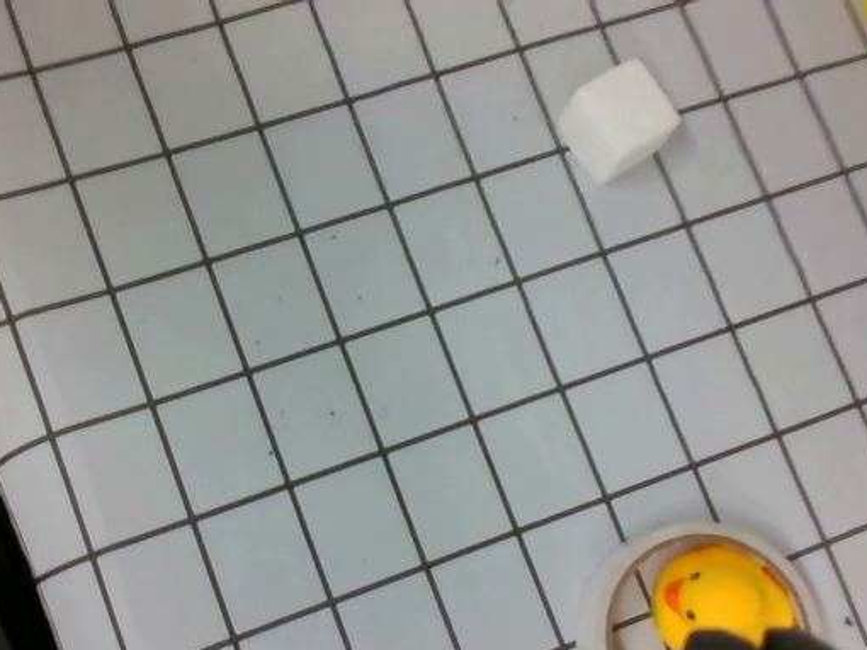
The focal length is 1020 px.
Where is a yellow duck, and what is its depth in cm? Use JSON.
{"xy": [713, 592], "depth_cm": 37.7}
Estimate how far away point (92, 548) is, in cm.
39.4
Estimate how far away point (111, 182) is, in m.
0.422
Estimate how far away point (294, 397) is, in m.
0.413
